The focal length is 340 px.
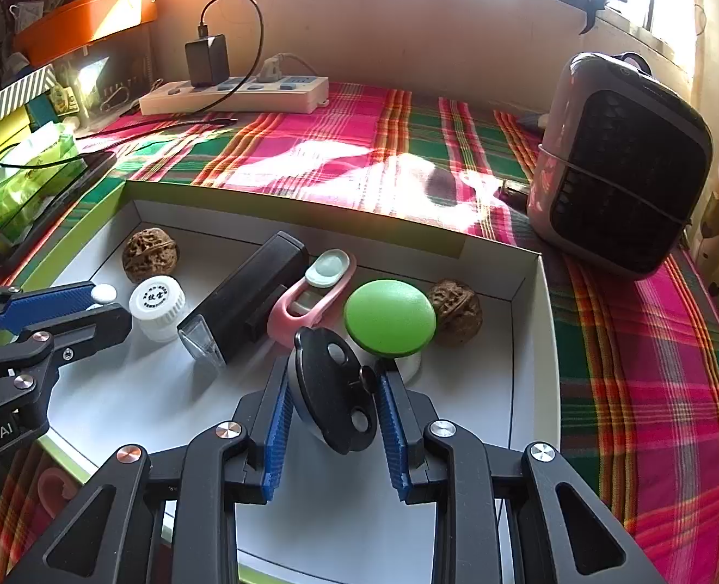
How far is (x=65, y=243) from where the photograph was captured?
130 mm

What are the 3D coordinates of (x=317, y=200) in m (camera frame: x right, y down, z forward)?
(-0.027, -0.060, 0.212)

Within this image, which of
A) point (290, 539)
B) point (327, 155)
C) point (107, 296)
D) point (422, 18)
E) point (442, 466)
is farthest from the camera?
point (422, 18)

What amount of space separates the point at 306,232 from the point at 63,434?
16.0 centimetres

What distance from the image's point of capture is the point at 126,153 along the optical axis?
26.2cm

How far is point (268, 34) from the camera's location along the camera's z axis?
1.265 feet

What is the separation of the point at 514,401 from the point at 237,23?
1.914 ft

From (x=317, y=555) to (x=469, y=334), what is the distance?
0.347ft

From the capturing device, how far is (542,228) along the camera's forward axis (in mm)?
192

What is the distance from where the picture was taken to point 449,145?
11.42 inches

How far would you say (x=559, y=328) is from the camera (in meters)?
0.160

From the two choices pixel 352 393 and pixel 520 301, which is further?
pixel 520 301

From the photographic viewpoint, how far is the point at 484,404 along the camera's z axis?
5.11 inches

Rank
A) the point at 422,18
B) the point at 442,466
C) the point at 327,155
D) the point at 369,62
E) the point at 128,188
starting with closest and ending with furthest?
the point at 442,466 → the point at 128,188 → the point at 327,155 → the point at 422,18 → the point at 369,62

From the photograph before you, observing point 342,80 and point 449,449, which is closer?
point 449,449

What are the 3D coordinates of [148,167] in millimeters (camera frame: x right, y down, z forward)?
(-188, -112, 243)

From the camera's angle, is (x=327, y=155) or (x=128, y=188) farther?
(x=327, y=155)

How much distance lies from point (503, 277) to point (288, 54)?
38.5 centimetres

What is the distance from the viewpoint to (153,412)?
0.115 metres

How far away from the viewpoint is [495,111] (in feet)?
1.253

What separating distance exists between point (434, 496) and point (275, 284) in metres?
0.101

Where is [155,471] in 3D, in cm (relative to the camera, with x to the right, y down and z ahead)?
(-4.6, 4.3, 5.9)

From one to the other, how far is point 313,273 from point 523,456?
106mm
